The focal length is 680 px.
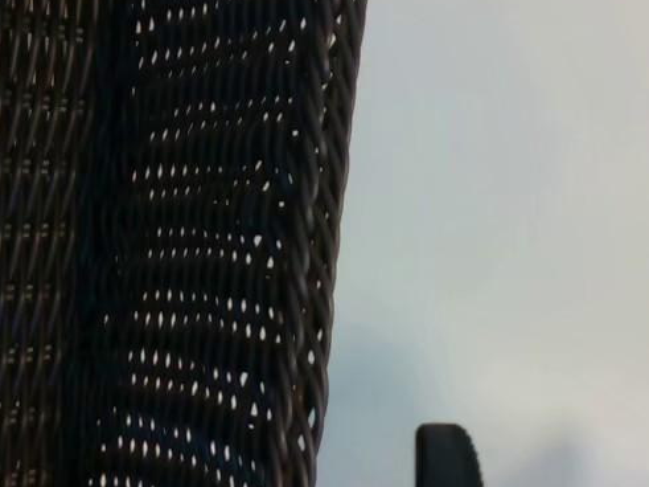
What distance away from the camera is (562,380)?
0.39m

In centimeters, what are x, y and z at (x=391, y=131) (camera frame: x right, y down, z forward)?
(3.0, -4.9, 30.1)

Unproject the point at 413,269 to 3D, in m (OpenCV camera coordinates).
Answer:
(0.041, 0.012, 0.317)

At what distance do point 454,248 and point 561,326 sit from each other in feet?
0.33

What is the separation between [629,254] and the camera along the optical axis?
40.8 cm

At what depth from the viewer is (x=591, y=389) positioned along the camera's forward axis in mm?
407

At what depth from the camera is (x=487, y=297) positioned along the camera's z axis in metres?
0.34

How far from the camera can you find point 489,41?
32.7cm

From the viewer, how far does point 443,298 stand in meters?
0.33

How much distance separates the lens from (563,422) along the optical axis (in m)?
0.40

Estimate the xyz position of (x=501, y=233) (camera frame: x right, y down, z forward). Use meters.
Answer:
(0.088, -0.005, 0.342)

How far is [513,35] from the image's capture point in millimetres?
335

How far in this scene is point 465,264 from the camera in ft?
1.08

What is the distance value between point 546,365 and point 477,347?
0.193ft

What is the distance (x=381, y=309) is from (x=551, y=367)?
0.13 meters
